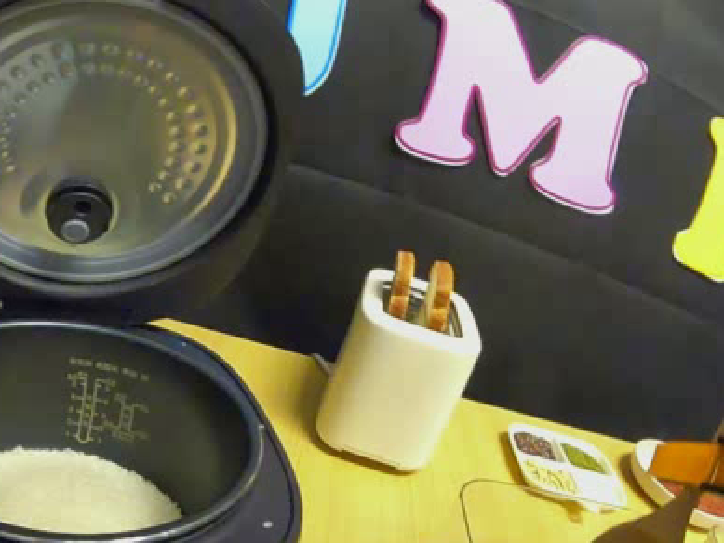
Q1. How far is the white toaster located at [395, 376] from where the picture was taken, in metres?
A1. 0.540 metres

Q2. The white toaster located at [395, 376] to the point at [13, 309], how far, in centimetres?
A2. 34.1 centimetres

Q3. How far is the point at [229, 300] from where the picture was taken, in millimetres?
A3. 795 millimetres

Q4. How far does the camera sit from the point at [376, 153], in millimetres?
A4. 793 millimetres

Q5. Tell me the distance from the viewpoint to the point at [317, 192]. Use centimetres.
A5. 78.7 centimetres

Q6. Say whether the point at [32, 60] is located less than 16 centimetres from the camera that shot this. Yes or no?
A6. no

